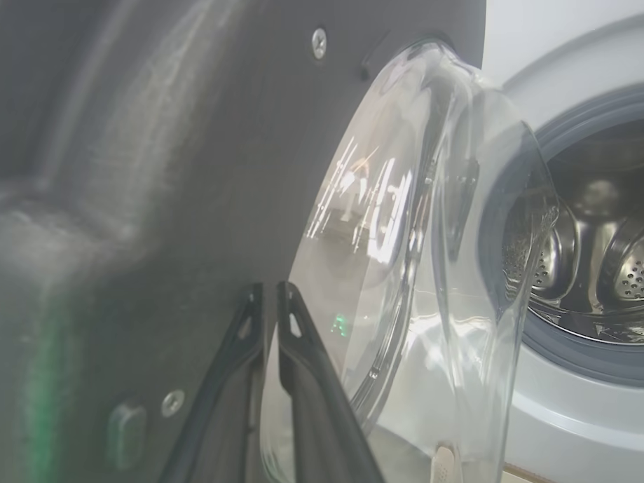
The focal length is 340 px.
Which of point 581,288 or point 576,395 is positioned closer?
point 576,395

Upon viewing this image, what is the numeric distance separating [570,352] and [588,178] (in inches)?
15.13

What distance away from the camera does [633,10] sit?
34.1 cm

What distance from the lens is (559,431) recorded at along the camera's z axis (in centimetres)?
46.7

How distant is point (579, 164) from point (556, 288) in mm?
251

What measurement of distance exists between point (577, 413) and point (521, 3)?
0.50m

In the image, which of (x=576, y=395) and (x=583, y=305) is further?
(x=583, y=305)

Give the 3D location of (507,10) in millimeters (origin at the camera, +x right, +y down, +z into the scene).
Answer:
(195, -244, 386)

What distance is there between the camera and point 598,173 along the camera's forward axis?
2.202 ft

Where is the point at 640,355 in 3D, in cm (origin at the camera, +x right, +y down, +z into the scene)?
(37.9, 13.6, 43.1)

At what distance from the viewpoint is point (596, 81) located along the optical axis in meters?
0.38

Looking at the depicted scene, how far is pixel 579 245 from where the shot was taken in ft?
2.35

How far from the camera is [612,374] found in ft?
1.44

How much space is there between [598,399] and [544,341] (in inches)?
3.70

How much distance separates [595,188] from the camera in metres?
0.68

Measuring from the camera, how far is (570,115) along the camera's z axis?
0.40 metres
